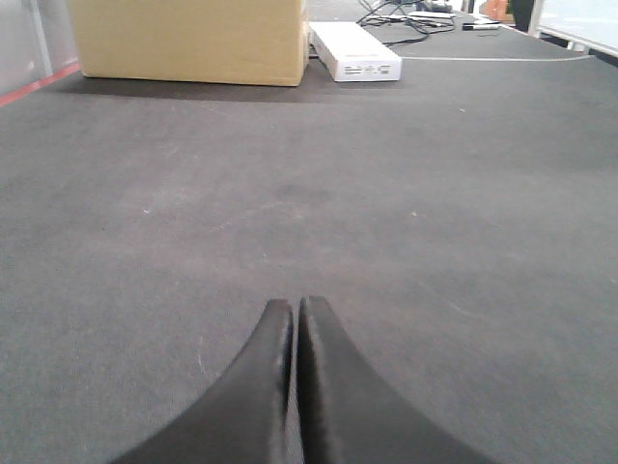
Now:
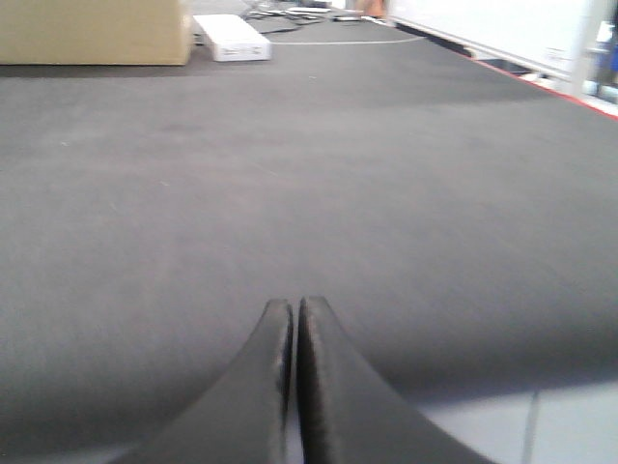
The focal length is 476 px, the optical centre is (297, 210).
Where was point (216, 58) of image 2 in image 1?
[336, 78]
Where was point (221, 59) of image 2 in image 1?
[342, 79]
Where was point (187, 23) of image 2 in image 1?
[305, 33]
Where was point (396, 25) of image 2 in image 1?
[543, 36]
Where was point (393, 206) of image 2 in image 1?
out of view
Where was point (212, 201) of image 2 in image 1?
hidden
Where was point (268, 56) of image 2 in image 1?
[398, 76]
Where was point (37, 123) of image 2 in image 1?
[119, 170]
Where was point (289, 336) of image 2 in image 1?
on the gripper
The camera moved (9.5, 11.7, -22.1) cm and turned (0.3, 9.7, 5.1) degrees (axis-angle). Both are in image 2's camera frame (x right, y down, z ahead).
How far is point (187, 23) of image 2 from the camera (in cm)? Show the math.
In image 1: (305, 33)
Lens distortion: small
Corrected for the turn = (305, 33) rotated by (-0.3, -9.7, -5.1) degrees = (208, 37)
Parallax in x = 208 − 187 = 21 px
Pixels from centre = 208 − 297 = -89 px
Depth = (focal length × move right − pixels from centre × move ahead) / parallax = (476 × 9.5 − (-89) × (-22.1)) / 21 = (4522 − 1966.9) / 21 = 2555.1 / 21 = 121.7 cm
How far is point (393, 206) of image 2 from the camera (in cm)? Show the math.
In image 1: out of view, so can't triangulate
Depth ≈ 53.4 cm
